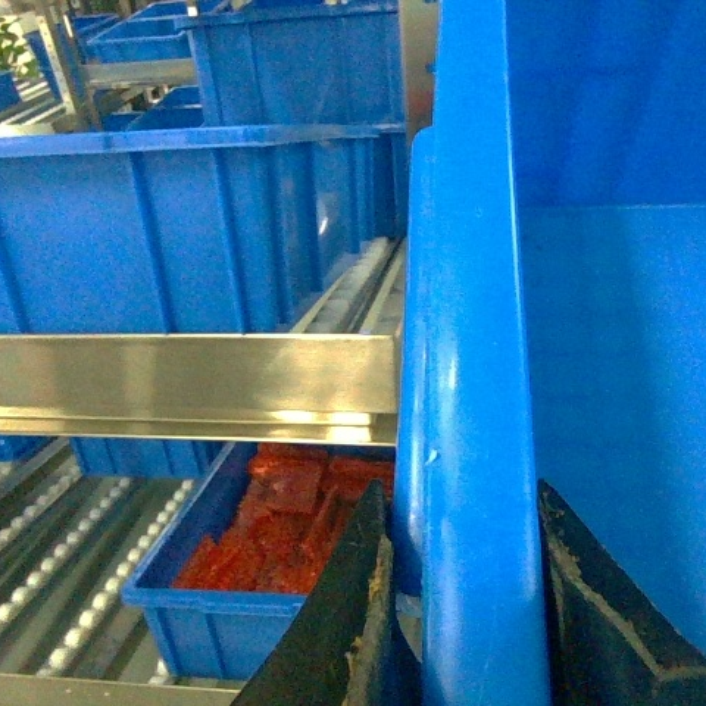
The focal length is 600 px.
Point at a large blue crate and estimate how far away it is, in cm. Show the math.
Location: (199, 231)
Edges: (150, 131), (151, 331)
Size in pixels = sqrt((151 - 150)^2 + (331 - 131)^2) = 200 px
Real size ≈ 15.6 cm
Depth = focal length * real size / size in pixels = 600 * 15.6 / 200 = 46.8 cm
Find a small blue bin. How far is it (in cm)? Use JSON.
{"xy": [212, 633], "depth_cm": 75.8}
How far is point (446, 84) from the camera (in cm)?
11.5
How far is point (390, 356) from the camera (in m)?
0.475
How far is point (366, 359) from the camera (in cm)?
47.8
